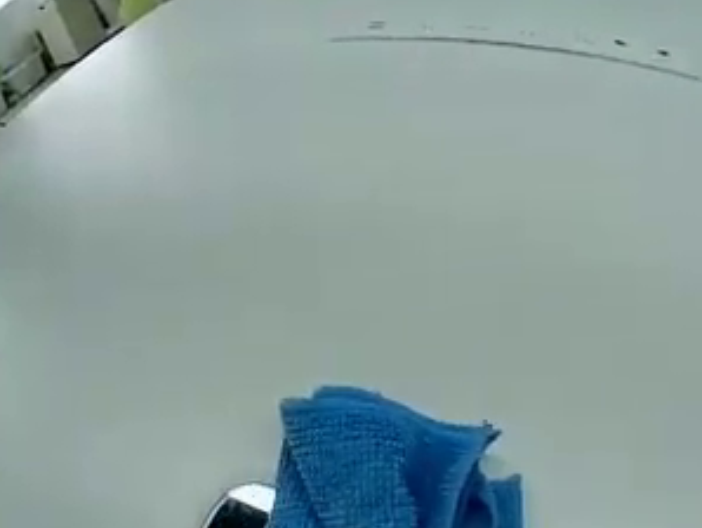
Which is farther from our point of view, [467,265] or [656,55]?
[656,55]

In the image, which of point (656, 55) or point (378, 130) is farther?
point (656, 55)

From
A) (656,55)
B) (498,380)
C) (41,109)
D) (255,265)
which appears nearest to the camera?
(498,380)

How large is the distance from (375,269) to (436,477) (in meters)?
0.114

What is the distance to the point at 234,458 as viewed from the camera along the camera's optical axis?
0.528 ft

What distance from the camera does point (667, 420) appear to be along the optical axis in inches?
5.44

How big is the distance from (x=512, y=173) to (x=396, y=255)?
0.080 meters

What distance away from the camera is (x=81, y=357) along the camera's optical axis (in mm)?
212

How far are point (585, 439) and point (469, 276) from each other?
8.1 cm

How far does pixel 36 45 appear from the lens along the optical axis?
3.726m

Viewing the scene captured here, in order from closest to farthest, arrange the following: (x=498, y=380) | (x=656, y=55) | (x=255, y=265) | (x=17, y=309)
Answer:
(x=498, y=380), (x=255, y=265), (x=17, y=309), (x=656, y=55)

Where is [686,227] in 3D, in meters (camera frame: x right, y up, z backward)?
(0.157, 0.024, -0.196)

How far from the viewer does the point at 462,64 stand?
0.341 m

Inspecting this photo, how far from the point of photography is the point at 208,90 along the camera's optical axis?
0.397 meters

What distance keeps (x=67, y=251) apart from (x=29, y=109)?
48.2 cm

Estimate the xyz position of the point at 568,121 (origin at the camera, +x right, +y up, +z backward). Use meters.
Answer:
(0.128, 0.089, -0.268)

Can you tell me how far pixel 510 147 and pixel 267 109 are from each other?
0.174 meters

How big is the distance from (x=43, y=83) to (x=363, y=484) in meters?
4.950

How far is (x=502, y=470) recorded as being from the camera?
14.0 cm

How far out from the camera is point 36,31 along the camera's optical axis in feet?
12.041

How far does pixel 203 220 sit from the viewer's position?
0.858ft

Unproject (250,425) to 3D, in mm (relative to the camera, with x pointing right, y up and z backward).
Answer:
(-36, -57, -169)

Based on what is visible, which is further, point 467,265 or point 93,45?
point 93,45
